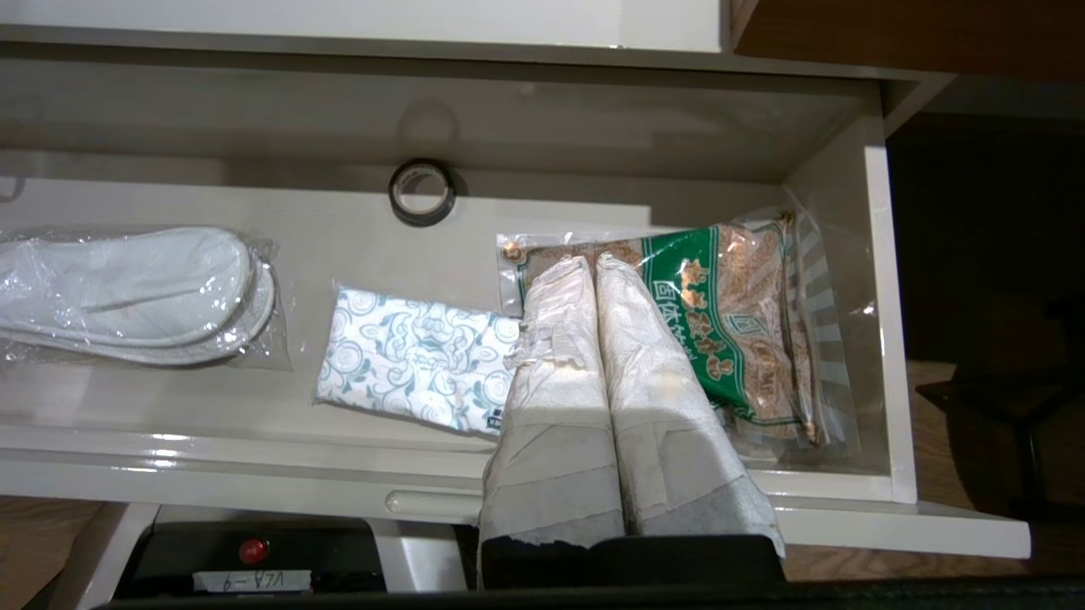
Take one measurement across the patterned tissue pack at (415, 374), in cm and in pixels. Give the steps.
Real size ~ 10.3 cm
Edge pixels: (405, 420), (432, 301)
Size in pixels = sqrt((432 - 405)**2 + (420 - 301)**2) = 122 px
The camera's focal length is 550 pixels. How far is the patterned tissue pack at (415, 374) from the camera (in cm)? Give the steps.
Distance = focal length * real size / size in pixels = 550 * 10.3 / 122 = 46.4 cm
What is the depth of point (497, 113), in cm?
43.3
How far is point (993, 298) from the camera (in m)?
0.938
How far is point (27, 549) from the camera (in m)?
0.849
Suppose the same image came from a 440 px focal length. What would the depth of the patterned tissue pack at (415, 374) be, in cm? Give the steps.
Distance = focal length * real size / size in pixels = 440 * 10.3 / 122 = 37.1 cm
